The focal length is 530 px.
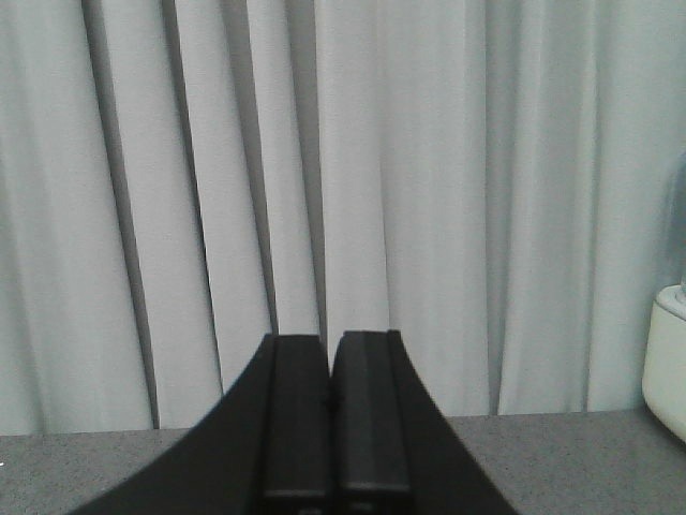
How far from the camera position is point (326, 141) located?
0.658 m

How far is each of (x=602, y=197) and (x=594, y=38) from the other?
199mm

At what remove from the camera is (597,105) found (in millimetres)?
691

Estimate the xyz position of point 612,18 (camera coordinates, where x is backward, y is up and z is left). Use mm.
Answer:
(-646, 263, -341)

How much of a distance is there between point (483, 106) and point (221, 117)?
326 millimetres

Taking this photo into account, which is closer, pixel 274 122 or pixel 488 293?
pixel 274 122

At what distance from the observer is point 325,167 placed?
666 millimetres

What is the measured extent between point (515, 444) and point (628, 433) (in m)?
0.148

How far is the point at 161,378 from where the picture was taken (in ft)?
2.397

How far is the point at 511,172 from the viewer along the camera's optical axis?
26.93 inches

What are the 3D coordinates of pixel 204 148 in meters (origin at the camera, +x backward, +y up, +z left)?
(-0.659, 0.108, 0.157)

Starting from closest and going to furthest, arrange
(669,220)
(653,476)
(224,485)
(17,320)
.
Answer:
(224,485), (653,476), (669,220), (17,320)

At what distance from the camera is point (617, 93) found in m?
0.667

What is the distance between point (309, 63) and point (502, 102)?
250 millimetres

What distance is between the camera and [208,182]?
2.186 feet

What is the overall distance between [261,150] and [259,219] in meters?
0.090

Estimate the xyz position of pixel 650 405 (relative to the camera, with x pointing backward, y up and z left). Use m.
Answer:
(-0.690, -0.219, -0.411)

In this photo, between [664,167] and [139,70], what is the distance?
655mm

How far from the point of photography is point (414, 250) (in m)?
0.723

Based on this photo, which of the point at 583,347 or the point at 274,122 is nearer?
the point at 274,122

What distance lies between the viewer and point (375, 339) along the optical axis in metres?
0.105

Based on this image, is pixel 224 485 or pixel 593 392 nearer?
pixel 224 485

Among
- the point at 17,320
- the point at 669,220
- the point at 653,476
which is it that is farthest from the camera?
the point at 17,320
